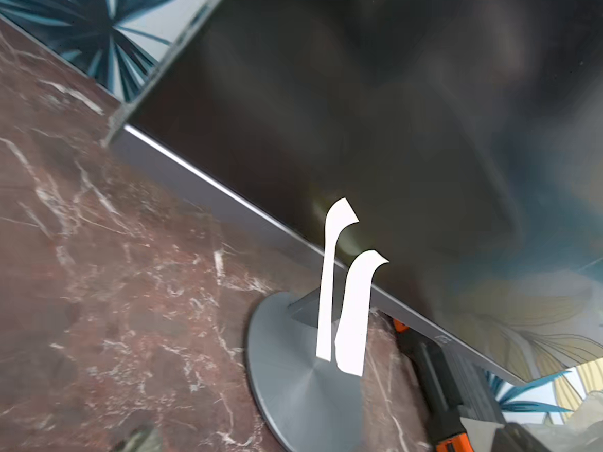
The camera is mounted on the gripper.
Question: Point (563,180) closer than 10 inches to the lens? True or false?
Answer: true

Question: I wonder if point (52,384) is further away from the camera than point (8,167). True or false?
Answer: false

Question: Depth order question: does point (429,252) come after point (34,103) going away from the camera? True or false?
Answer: false

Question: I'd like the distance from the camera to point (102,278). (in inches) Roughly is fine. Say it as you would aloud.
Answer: twelve inches

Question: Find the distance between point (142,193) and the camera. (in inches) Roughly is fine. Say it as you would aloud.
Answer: fifteen inches

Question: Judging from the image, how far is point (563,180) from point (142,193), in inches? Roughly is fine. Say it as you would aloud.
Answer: fifteen inches

